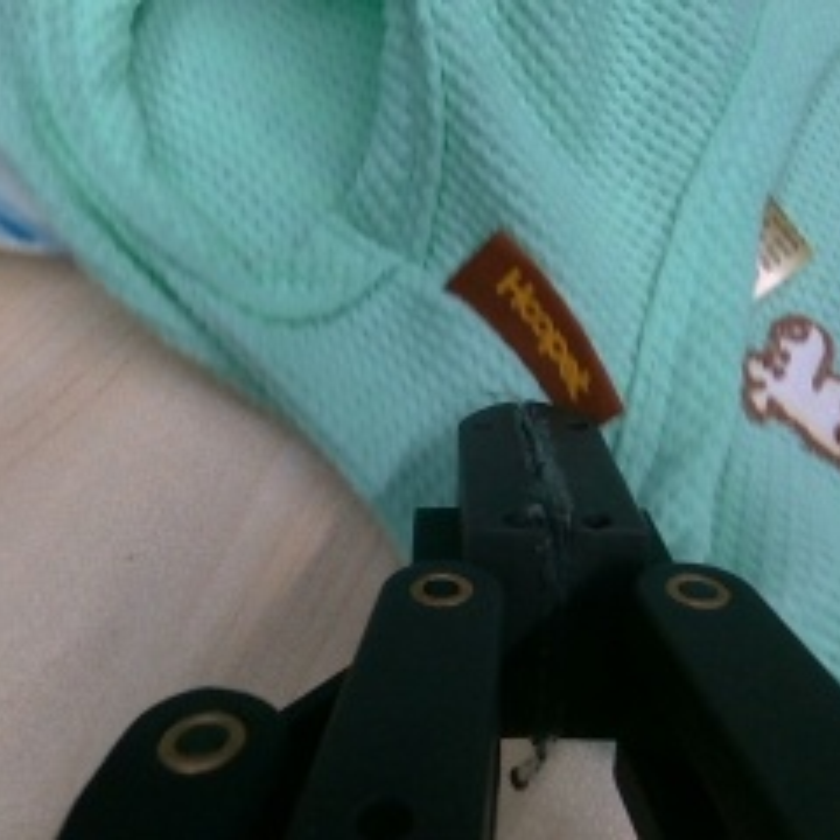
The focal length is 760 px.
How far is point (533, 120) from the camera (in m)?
0.098
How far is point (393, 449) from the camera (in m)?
0.096
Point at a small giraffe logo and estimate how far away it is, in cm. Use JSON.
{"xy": [813, 390], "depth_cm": 10.2}
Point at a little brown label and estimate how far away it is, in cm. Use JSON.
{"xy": [544, 334], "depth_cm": 9.7}
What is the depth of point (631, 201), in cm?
10.2
